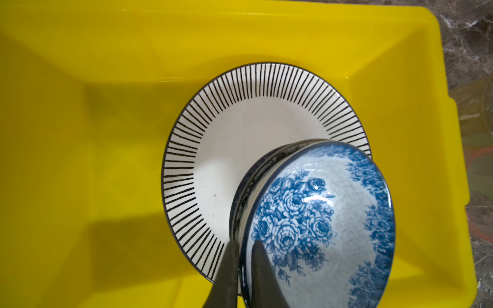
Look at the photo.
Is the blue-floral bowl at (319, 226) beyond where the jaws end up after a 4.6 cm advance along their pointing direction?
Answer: No.
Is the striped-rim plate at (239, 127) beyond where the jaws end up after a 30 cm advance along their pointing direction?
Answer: No.
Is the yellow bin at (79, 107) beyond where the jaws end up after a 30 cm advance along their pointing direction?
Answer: No.
